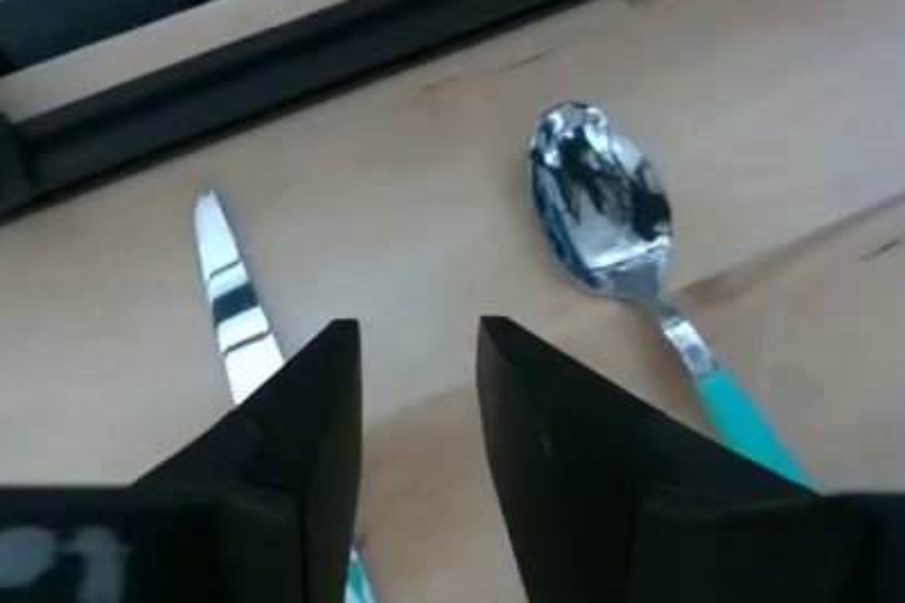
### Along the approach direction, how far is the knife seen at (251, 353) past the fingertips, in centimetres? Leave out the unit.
8.8

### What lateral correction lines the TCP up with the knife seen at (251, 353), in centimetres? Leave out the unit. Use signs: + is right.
-4.1

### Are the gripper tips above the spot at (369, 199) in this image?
No

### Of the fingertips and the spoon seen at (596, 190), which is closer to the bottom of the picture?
The fingertips

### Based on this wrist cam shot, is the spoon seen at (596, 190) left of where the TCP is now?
No

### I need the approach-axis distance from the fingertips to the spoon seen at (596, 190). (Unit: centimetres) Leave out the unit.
10.1

